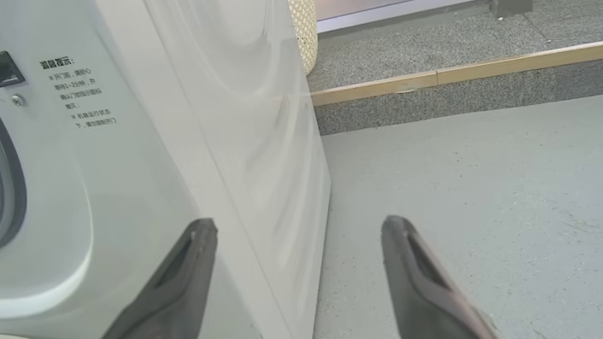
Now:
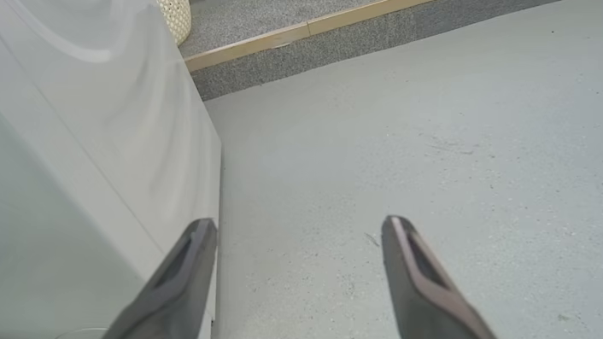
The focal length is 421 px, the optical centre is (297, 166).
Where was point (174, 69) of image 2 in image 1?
[303, 107]
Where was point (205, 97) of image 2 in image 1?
[321, 134]
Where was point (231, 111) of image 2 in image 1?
[345, 151]
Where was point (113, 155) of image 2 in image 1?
[249, 197]
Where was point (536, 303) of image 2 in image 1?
out of view
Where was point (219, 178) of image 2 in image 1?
[326, 219]
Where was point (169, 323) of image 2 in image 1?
on the gripper
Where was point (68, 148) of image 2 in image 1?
[217, 190]
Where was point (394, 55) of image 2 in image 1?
[526, 115]
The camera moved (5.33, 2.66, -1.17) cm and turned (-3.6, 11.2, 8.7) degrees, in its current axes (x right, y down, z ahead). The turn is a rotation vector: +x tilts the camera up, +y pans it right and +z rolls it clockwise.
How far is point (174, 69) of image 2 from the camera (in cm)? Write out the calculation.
Same point in image 1: (303, 107)
Lens distortion: small
Corrected for the turn = (303, 107) rotated by (3.6, -11.2, -8.7) degrees = (208, 85)
Disparity in x = 208 - 174 = 34 px
Pixels from centre = 208 - 297 = -89 px
Depth = (focal length * move right - pixels from centre * move ahead) / disparity = (421 * 5.33 - (-89) * (-1.17)) / 34 = (2243.93 - 104.13) / 34 = 2139.8 / 34 = 62.9 cm
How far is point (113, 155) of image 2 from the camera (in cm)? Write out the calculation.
Same point in image 1: (249, 197)
Lens distortion: small
Corrected for the turn = (249, 197) rotated by (3.6, -11.2, -8.7) degrees = (167, 185)
Disparity in x = 167 - 113 = 54 px
Pixels from centre = 167 - 297 = -130 px
Depth = (focal length * move right - pixels from centre * move ahead) / disparity = (421 * 5.33 - (-130) * (-1.17)) / 54 = (2243.93 - 152.1) / 54 = 2091.83 / 54 = 38.7 cm
